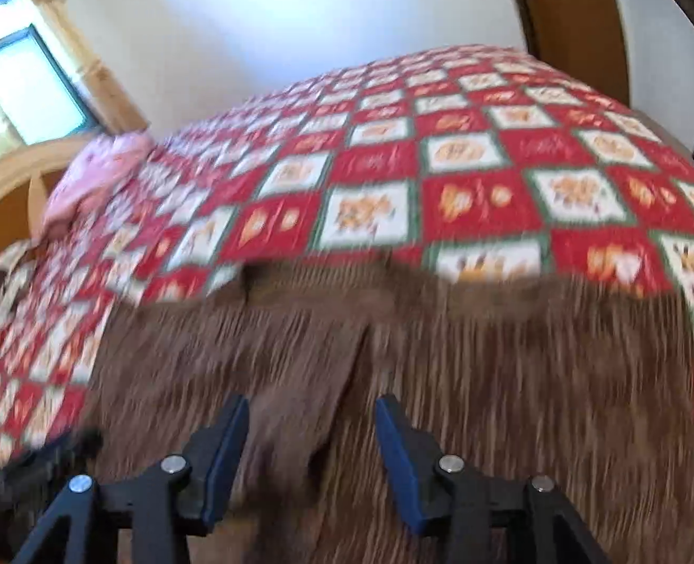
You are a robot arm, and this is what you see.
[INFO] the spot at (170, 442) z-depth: 0.158 meters
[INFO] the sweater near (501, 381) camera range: 0.127 meters
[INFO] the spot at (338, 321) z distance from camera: 0.189 meters
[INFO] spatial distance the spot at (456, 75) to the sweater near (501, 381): 0.591 meters
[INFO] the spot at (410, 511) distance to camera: 0.063 meters
